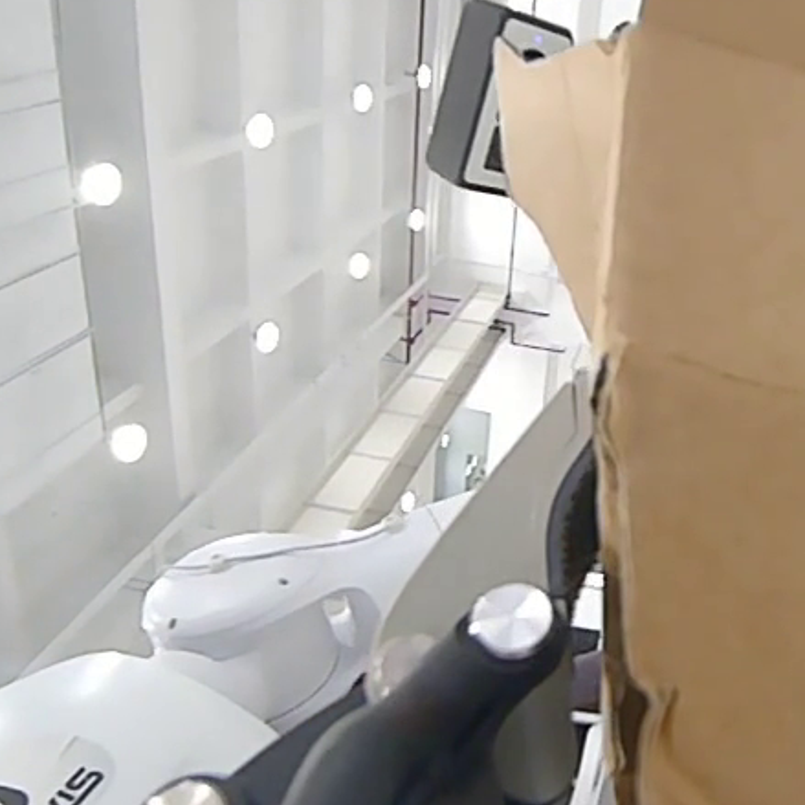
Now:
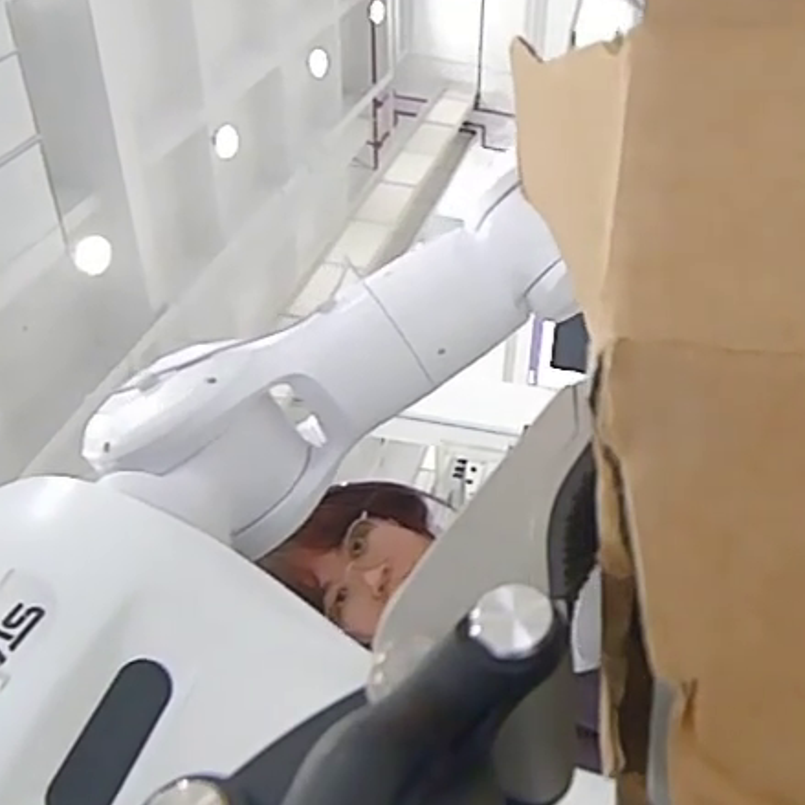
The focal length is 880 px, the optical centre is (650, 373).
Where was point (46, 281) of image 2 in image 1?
[81, 467]
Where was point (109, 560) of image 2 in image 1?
[162, 730]
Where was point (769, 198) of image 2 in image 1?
moved
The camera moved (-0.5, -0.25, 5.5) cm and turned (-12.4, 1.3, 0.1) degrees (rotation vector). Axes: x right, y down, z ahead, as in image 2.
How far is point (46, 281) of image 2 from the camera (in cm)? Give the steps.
Same point in image 1: (81, 467)
Lens distortion: too large to triangulate
Depth by eye ≈ 452.1 cm
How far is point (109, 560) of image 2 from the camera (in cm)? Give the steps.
Same point in image 1: (162, 730)
Lens distortion: too large to triangulate
Depth by eye ≈ 38.4 cm
